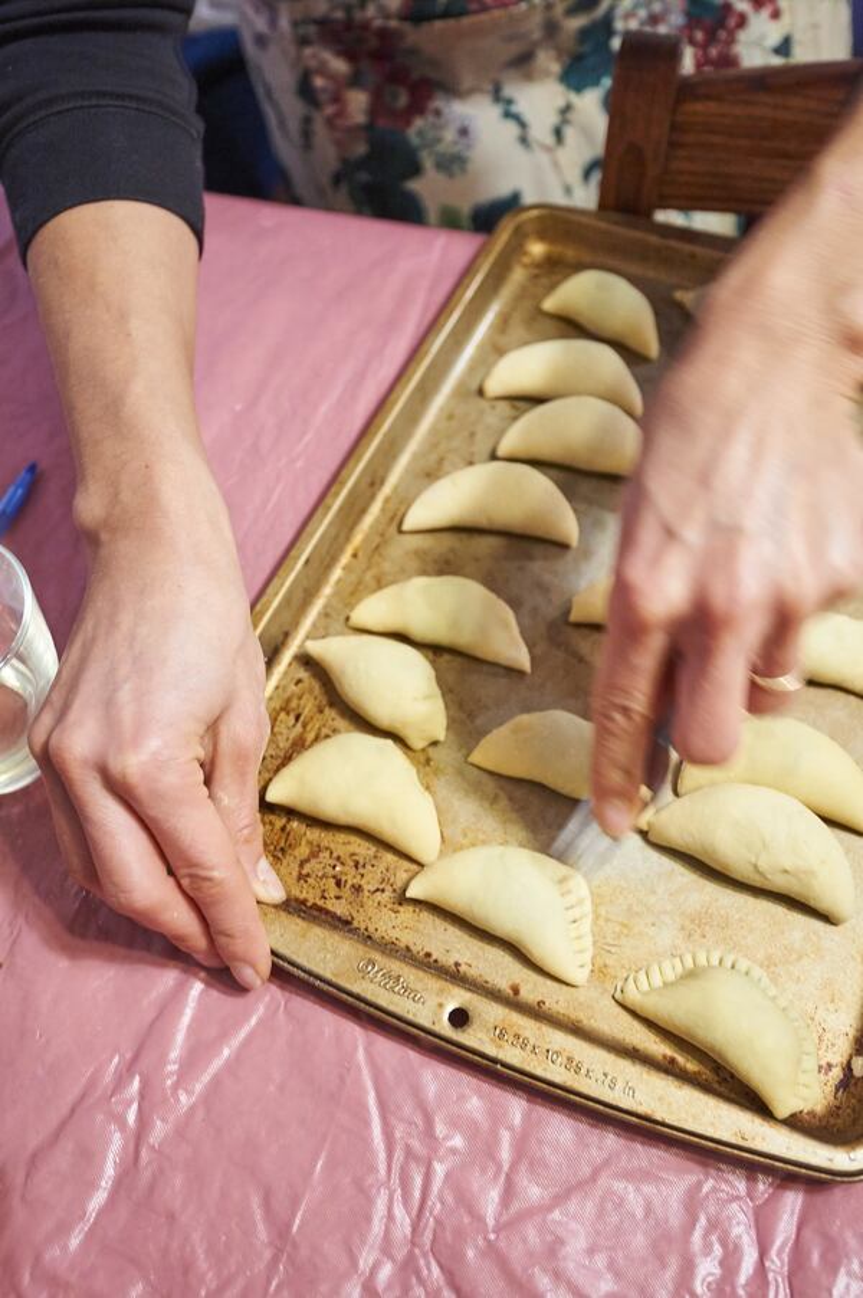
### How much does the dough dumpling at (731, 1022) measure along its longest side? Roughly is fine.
0.08 meters.

